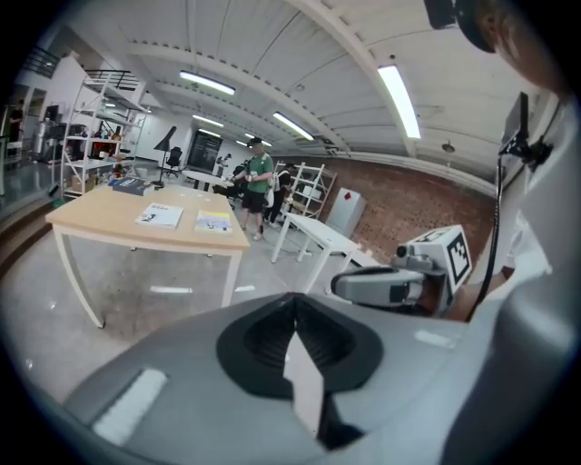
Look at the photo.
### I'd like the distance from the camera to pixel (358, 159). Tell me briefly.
The distance between the lens and pixel (358, 159) is 126.3 inches.

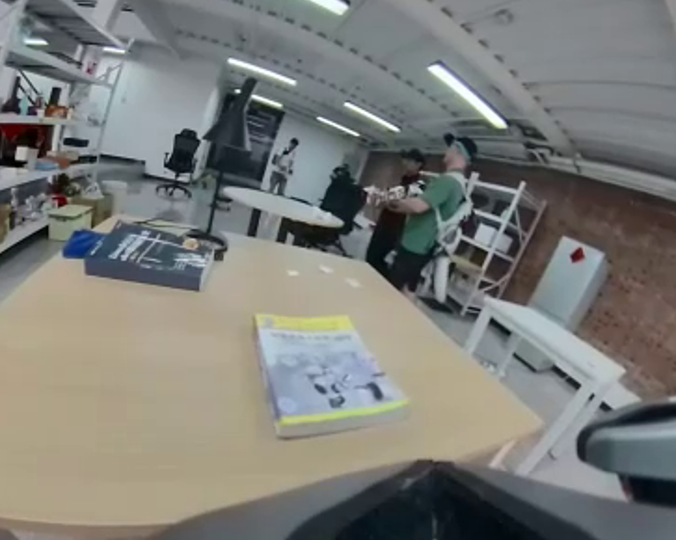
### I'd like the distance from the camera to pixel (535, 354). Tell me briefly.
The distance between the lens and pixel (535, 354) is 99.6 inches.

